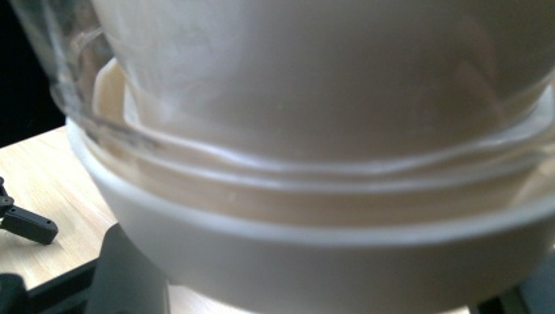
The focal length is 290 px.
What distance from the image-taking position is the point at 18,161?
1.272 ft

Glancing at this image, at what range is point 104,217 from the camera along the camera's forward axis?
29.9 centimetres

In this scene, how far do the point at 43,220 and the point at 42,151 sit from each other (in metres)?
0.219

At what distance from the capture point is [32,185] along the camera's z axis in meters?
0.345

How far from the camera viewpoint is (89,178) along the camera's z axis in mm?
358

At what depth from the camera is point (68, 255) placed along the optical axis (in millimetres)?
259

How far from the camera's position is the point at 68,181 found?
13.93 inches

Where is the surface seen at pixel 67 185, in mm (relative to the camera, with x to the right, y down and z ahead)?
(-258, 35, 347)

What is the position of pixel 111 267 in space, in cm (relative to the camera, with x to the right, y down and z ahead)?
(-3.1, 2.1, 5.3)

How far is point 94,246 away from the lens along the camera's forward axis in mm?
267

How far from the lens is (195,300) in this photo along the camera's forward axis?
0.215 metres

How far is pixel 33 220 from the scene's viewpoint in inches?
9.65

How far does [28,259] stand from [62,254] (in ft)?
0.088

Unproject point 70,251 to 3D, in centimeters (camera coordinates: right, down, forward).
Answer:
(-19.3, 8.9, 26.3)
